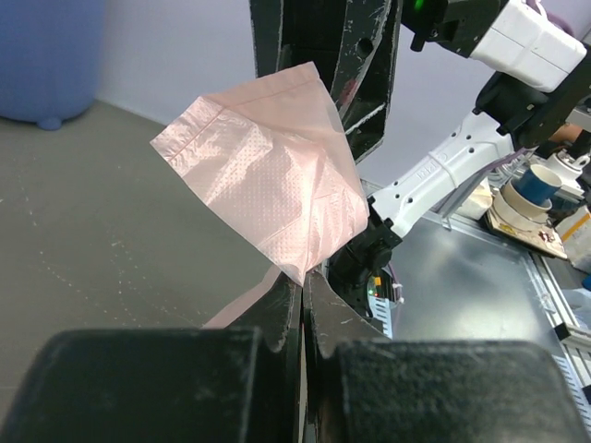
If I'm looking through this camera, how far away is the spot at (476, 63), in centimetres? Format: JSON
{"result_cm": 66.7}
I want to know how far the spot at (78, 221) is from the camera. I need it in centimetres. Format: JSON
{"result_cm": 51.7}
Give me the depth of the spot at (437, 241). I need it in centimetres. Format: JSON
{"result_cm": 80.3}
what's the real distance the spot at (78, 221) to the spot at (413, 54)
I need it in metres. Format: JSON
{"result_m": 0.635}
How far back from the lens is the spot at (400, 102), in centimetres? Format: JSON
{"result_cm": 73.5}
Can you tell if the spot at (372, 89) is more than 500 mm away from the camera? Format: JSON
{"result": false}
